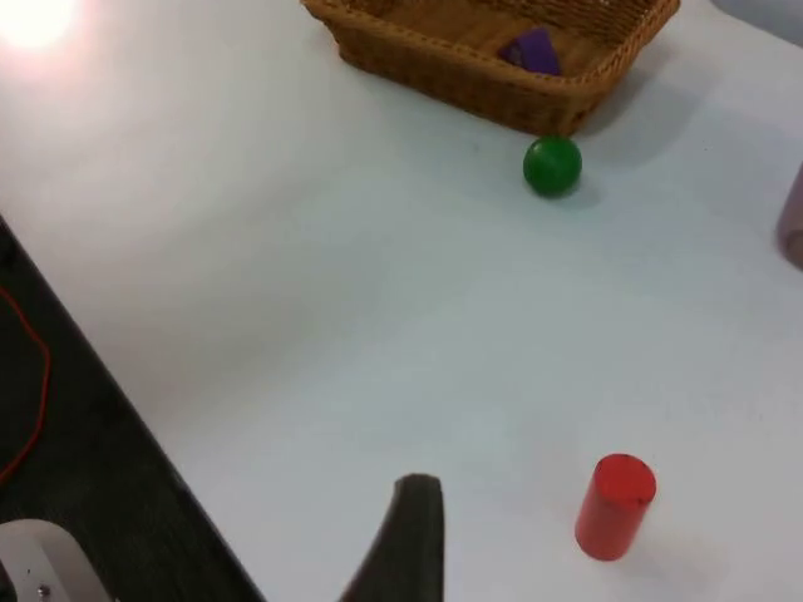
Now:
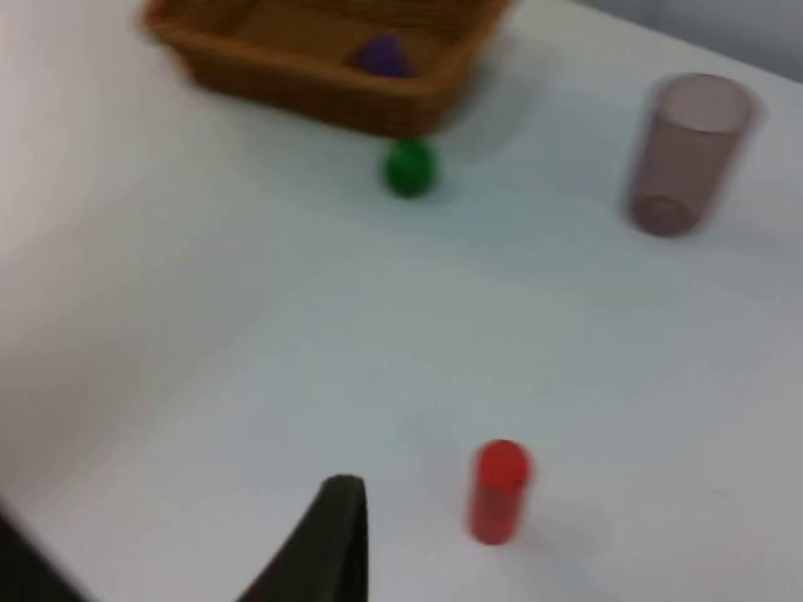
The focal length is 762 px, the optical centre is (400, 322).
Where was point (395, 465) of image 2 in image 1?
[508, 464]
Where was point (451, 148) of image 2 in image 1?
[595, 153]
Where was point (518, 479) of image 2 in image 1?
[639, 498]
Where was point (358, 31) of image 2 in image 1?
[512, 26]
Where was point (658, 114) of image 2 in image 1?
out of view
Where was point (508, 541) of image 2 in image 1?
[619, 558]
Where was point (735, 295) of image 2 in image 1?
out of view
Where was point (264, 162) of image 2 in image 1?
[405, 147]
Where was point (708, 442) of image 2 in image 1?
out of view
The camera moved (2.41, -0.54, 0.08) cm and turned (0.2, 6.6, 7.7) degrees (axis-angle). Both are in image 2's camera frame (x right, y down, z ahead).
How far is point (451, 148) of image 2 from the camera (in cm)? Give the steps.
In image 1: (595, 153)
Lens distortion: small
Without the rotation = (595, 153) rotated by (-0.2, -6.6, -7.7) degrees = (480, 141)
Shift in x = 480 - 451 = 29 px
Pixels from centre = 480 - 400 = 80 px
Depth = (focal length * move right - pixels from centre * move ahead) / shift = (762 * 2.41 - 80 * 0.08) / 29 = (1836.42 - 6.4) / 29 = 1830.02 / 29 = 63.1 cm
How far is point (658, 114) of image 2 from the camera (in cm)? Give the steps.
In image 1: out of view, so can't triangulate
Depth: about 50.4 cm
